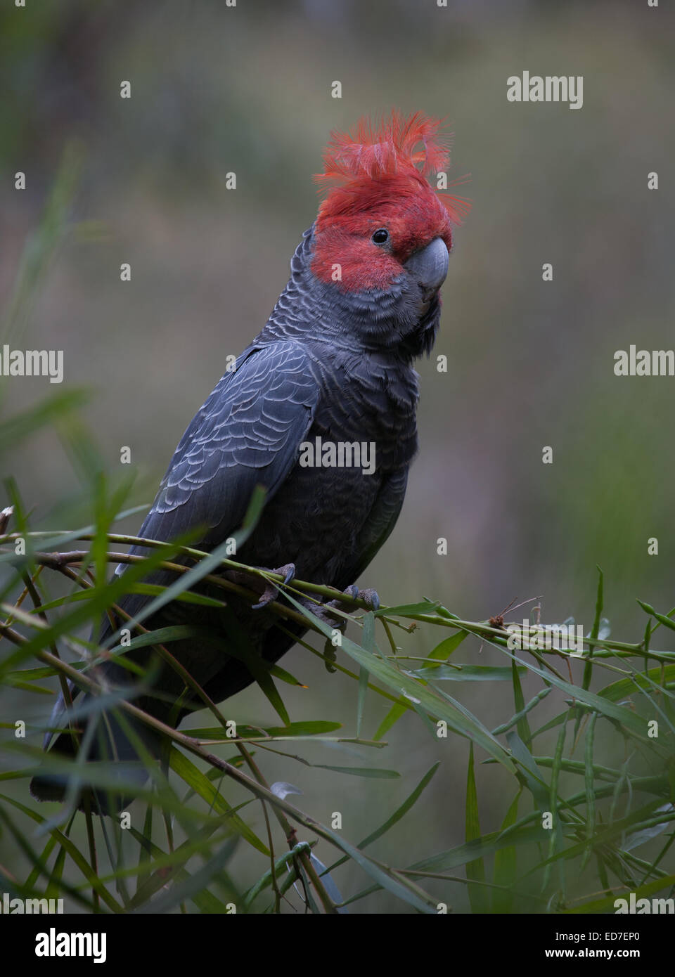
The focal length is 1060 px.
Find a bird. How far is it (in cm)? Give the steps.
Pixel: (284, 412)
Edges: (108, 808), (441, 124)
Size in the image = sqrt((441 - 108)^2 + (808 - 124)^2) = 761 px
Physical size: about 33.0 cm
Depth = focal length * physical size / size in the image = 1060 * 33.0 / 761 = 46.0 cm
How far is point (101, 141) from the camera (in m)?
0.634
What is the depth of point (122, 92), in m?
0.613
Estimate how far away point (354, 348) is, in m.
0.463
